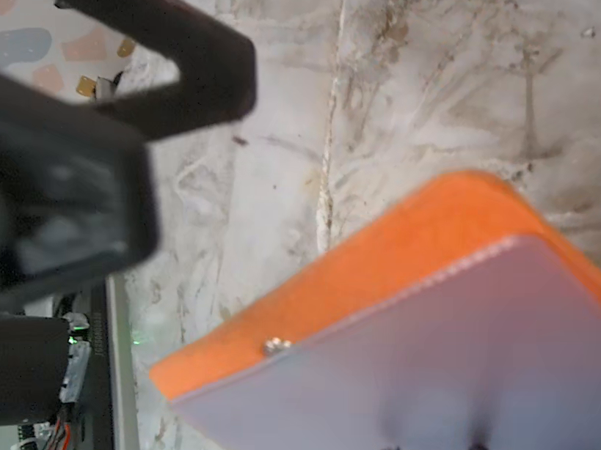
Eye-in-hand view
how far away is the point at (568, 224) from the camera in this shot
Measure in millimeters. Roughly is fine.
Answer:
The camera is 113 mm from the point at (568, 224).
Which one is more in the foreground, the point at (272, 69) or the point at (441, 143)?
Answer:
The point at (441, 143), by the look of it.
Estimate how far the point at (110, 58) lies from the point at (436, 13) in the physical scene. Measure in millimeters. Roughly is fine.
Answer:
That's roughly 493 mm.
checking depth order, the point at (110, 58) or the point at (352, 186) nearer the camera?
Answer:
Should be the point at (352, 186).
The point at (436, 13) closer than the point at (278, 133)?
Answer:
yes
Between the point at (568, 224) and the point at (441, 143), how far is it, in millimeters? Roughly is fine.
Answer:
Somewhere around 54 mm.
